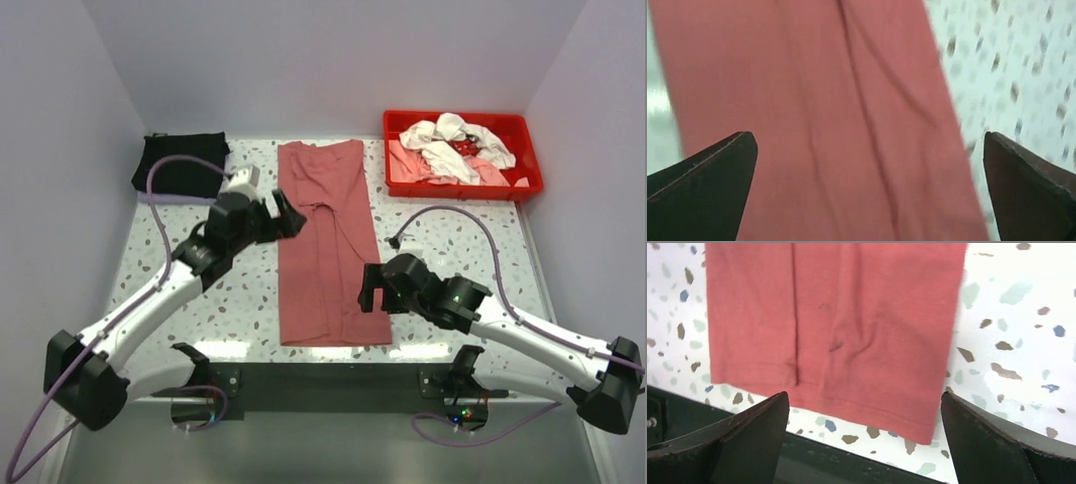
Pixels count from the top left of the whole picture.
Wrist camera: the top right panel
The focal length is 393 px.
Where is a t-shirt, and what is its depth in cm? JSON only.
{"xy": [794, 83], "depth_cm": 35.0}
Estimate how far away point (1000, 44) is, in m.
0.510
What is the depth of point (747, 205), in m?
0.311
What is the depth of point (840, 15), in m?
0.389
